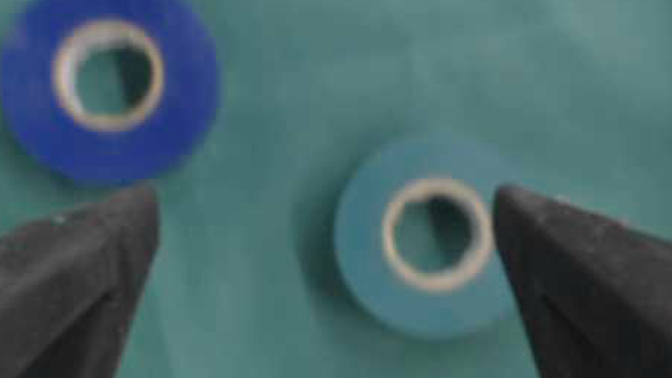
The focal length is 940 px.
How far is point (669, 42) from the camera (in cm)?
35.6
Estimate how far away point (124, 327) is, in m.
0.150
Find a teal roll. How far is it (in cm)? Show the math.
Location: (446, 303)
Edges: (420, 336), (427, 134)
Apparent span = √((427 - 420)² + (336 - 134)²) = 202 px
Physical span ≈ 7.3 cm
Distance from the camera = focal length · physical span / apparent span = 940 · 7.3 / 202 = 34.0 cm
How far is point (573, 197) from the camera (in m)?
0.349
